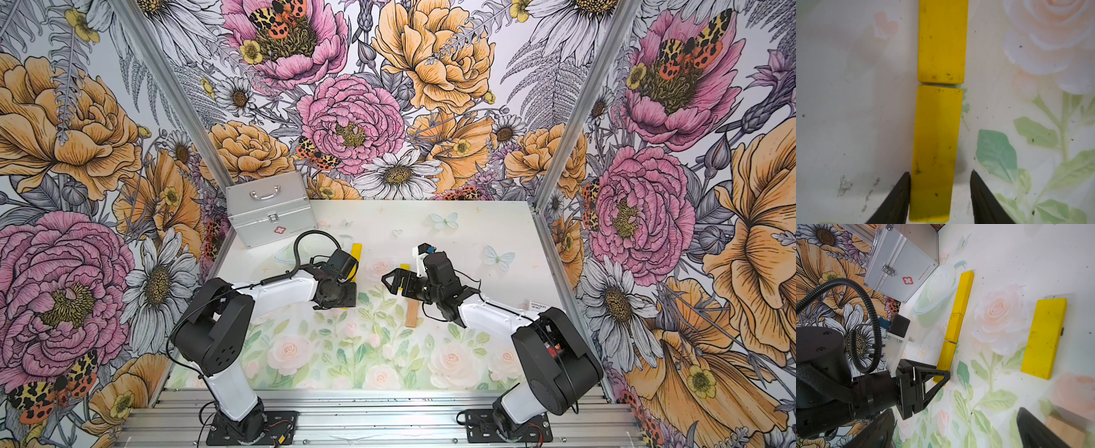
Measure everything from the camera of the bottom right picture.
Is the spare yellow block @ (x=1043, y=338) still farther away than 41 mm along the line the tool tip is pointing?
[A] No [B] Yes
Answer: [B]
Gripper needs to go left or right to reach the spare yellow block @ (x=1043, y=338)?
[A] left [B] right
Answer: [B]
